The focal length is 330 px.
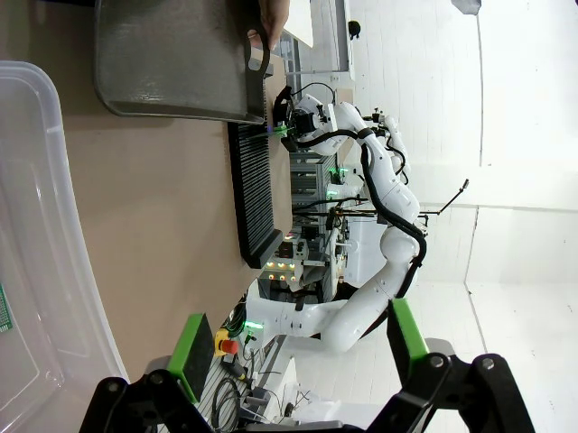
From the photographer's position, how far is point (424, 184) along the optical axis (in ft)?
14.31

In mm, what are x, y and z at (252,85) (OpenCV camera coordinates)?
(-70, -261, 587)

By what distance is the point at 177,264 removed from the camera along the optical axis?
0.52 meters

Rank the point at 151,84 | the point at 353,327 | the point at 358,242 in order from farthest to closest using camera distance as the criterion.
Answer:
the point at 358,242
the point at 353,327
the point at 151,84

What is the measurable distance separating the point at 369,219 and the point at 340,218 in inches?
10.82

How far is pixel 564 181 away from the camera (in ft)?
12.10

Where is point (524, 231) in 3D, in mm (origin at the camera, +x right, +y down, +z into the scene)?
(3650, 153, 4165)

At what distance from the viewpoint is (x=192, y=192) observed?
0.55 metres

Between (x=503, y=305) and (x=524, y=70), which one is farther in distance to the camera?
(x=503, y=305)

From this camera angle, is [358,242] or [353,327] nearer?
[353,327]

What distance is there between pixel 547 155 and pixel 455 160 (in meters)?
1.53

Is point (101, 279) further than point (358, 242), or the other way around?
point (358, 242)

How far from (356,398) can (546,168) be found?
162.91 inches

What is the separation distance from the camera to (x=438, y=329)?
3.90 m

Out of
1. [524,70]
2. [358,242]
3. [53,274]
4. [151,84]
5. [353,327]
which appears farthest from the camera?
[524,70]

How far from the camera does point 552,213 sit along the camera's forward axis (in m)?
3.92

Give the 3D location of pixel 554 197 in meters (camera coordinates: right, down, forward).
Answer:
(4.068, -0.374, 3.823)

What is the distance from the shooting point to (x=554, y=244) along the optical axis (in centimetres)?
406.5

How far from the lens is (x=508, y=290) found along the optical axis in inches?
171.06

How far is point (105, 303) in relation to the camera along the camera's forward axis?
0.36m

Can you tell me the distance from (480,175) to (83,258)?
15.987 ft

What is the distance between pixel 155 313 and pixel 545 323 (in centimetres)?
508.7

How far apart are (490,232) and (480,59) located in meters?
2.53
